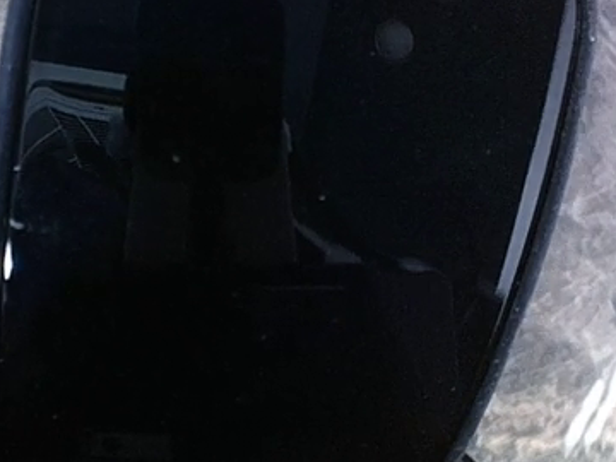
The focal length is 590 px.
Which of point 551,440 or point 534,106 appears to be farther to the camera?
point 551,440

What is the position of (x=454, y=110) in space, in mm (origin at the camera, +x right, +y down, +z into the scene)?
(21, -17, 81)

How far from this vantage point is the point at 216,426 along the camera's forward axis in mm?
90

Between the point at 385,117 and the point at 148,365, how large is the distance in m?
0.050

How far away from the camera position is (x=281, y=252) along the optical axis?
0.272 ft

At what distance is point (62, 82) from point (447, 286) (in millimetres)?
64

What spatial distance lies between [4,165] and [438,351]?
0.072 meters

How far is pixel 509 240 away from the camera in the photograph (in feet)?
0.292

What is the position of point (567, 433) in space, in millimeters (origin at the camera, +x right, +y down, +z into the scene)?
(54, 41, 108)

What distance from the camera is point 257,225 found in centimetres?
8.1

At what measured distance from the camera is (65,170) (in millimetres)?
75

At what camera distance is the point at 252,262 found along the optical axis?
83 millimetres

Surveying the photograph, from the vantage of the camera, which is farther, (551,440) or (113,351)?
(551,440)

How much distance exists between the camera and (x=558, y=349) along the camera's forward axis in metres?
0.100

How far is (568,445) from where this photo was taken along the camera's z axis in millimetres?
109

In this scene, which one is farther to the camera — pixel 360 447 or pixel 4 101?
pixel 360 447

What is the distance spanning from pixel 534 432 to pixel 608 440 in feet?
0.072

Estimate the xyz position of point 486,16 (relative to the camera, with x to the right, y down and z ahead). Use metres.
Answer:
(0.026, -0.030, 0.078)

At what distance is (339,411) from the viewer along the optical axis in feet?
0.304

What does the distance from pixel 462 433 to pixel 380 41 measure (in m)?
0.068

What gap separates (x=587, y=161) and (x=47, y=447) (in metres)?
0.101
